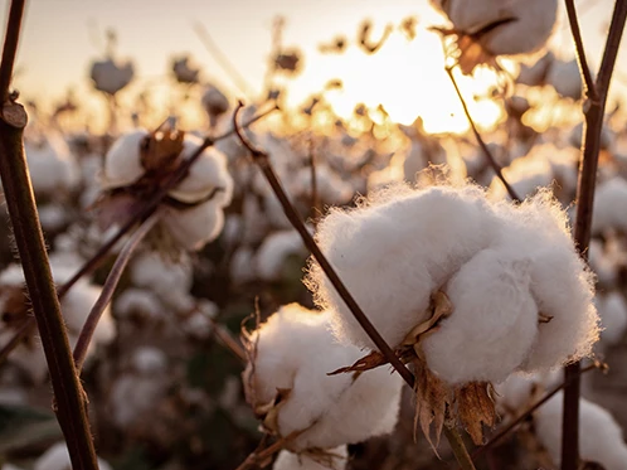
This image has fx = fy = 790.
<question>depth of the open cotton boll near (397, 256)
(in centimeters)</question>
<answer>approximately 24.6cm</answer>
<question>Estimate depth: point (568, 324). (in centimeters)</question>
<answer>approximately 25.2cm</answer>
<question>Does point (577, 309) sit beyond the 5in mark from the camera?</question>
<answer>yep</answer>
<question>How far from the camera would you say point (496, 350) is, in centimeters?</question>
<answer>approximately 23.6cm</answer>
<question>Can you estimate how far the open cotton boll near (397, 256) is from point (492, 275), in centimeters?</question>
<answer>approximately 3.0cm</answer>
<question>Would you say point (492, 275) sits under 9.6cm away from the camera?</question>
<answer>nope</answer>
